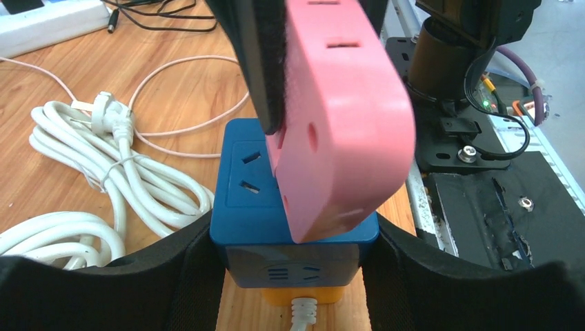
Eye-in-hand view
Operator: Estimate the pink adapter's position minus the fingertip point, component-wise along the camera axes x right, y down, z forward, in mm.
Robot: 8, -22, -103
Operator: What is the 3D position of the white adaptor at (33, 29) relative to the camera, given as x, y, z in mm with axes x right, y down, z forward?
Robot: -293, -155, 327
